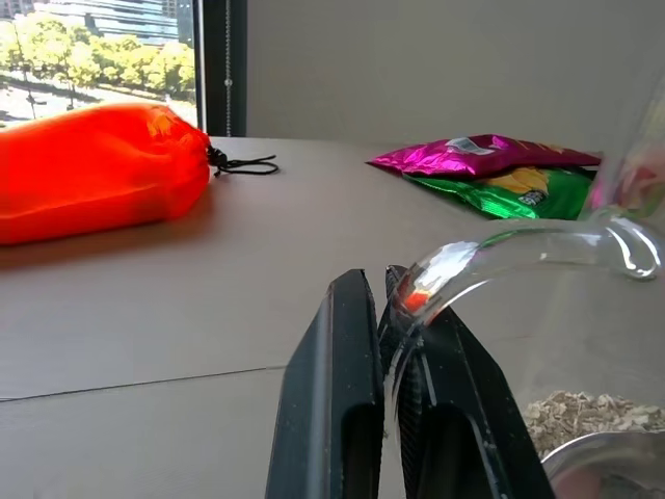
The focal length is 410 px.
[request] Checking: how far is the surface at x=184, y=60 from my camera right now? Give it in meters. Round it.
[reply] I'd estimate 1.04 m.
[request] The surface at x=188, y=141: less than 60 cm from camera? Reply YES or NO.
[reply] YES
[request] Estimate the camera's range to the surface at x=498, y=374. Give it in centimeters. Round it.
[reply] Estimated at 7 cm.
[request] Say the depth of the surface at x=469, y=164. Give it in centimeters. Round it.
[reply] I'd estimate 38 cm.
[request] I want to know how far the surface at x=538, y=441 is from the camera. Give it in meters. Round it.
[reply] Close to 0.13 m.
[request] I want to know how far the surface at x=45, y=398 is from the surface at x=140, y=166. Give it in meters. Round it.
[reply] The distance is about 0.15 m.
